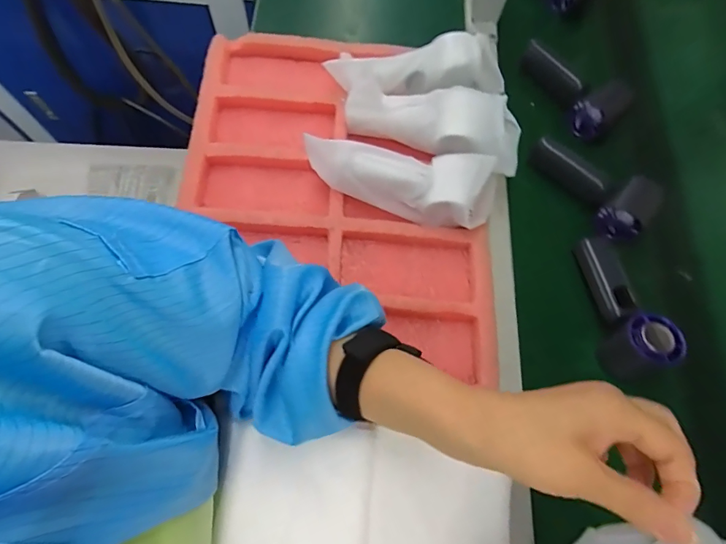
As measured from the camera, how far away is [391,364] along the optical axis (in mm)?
277

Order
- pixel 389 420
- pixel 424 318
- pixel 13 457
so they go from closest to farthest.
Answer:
pixel 13 457 → pixel 389 420 → pixel 424 318

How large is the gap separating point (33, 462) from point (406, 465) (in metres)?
0.28

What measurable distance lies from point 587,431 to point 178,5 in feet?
2.67

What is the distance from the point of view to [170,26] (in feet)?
2.33

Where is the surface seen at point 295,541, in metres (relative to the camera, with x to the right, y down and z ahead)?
(-0.056, 0.223, 0.337)

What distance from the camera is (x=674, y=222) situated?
23.13 inches

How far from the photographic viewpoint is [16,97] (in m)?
0.84

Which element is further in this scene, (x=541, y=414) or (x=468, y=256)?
(x=468, y=256)

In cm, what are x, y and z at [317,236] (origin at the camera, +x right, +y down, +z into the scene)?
(-4.9, -3.8, 43.5)

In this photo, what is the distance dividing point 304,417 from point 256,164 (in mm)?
288

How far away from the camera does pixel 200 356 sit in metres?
0.25

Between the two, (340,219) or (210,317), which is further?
(340,219)

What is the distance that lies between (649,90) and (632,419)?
2.420 feet

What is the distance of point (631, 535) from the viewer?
8.71 inches

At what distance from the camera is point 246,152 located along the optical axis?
457 mm

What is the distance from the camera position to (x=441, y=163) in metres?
0.43

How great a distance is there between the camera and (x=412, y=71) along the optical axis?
0.47 m

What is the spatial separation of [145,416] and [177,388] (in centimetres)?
3.9

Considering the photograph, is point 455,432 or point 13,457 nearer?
point 13,457

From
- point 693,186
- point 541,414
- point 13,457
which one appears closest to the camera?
point 13,457

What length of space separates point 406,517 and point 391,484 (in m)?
0.03

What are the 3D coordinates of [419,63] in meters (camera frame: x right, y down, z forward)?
(0.066, -0.241, 0.470)
